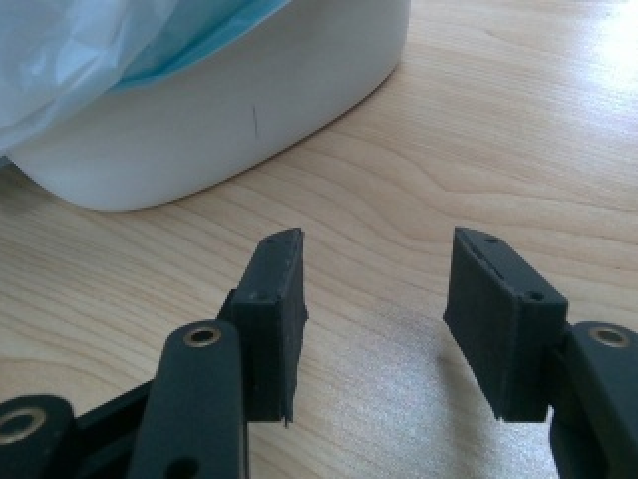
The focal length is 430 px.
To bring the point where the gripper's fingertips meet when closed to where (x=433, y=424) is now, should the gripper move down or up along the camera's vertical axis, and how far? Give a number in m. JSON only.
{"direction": "down", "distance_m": 0.039}

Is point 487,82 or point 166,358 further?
point 487,82

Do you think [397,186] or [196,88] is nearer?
[196,88]

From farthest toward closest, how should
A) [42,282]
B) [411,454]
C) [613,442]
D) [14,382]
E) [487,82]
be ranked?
[487,82], [42,282], [14,382], [411,454], [613,442]

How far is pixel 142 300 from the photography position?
0.141 m

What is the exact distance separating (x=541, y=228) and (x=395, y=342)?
6.1 centimetres

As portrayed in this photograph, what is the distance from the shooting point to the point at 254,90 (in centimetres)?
14.4

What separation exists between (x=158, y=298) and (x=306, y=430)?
0.064m

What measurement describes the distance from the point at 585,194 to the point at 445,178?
0.152ft

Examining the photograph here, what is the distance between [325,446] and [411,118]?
0.419 ft

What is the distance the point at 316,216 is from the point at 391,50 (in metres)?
0.085

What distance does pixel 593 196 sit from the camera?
0.460ft

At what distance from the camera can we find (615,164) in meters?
0.147

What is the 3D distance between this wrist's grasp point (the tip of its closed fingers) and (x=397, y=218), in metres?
0.039

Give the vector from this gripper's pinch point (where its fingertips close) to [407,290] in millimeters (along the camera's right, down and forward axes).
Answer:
(12, 9, 18)

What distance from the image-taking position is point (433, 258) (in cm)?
13.5

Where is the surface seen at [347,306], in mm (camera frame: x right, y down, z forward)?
(9, 20, 129)

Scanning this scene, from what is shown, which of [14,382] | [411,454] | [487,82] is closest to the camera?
[411,454]

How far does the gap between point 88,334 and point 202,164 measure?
2.57 inches

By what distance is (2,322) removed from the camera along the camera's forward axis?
14.3 centimetres

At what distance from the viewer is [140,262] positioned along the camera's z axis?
150 millimetres

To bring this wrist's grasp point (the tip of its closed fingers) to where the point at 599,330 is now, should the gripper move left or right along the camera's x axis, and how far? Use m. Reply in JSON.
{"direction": "right", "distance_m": 0.030}

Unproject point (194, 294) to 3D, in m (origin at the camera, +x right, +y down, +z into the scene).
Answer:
(-0.039, 0.017, 0.140)

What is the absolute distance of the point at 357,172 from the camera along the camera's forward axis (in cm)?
16.2

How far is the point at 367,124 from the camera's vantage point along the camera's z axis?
0.584ft

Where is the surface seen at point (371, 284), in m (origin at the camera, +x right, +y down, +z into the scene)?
(0.016, 0.014, 0.133)
